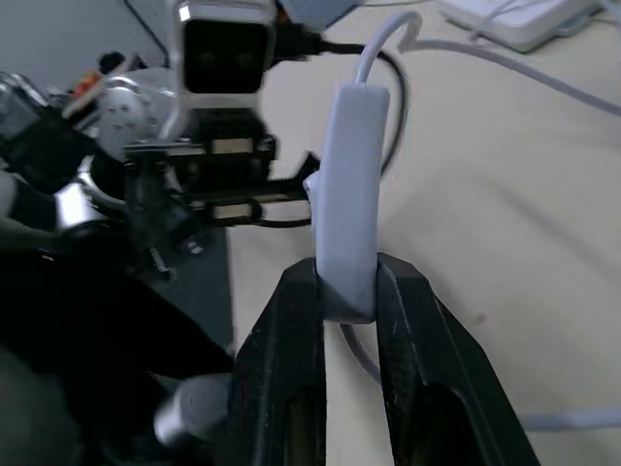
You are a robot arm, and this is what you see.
Locate a white bar with one point. -> (x=347, y=219)
How much distance lies between the spot at (x=270, y=36) and the spot at (x=266, y=317), point to point? No need to be exact. -> Estimated: 14 centimeters.
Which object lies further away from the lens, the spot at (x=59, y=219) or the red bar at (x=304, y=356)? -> I don't see any red bar in this image.
